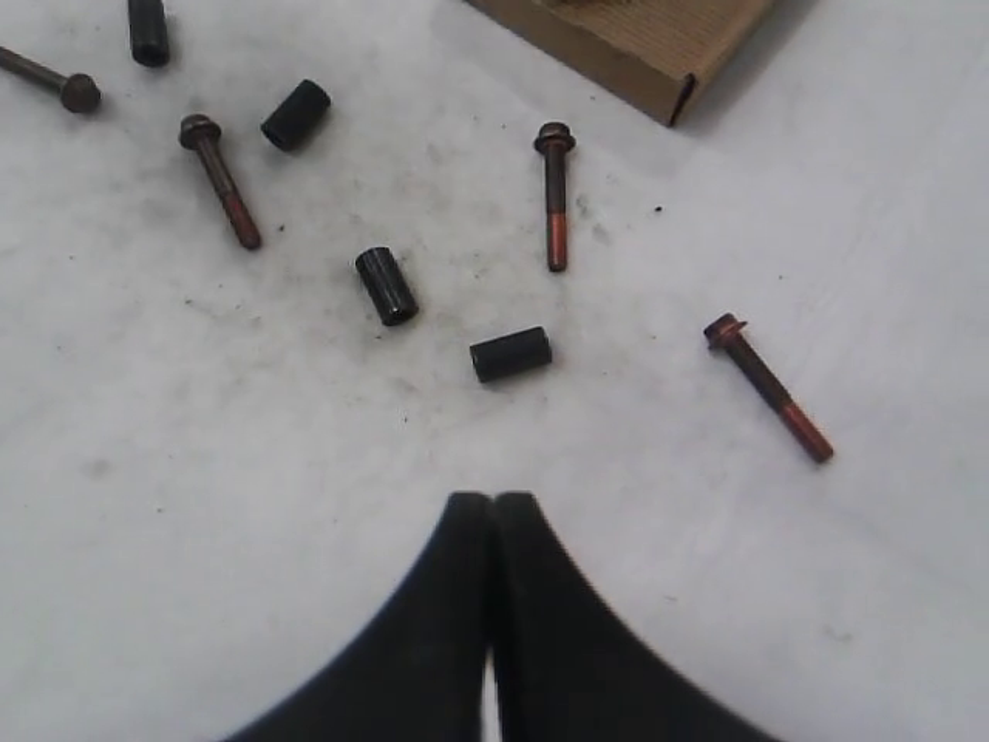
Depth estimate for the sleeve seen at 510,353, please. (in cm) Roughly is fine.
about 34 cm
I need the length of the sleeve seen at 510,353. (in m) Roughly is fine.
about 0.03 m
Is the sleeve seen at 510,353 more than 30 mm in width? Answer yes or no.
no
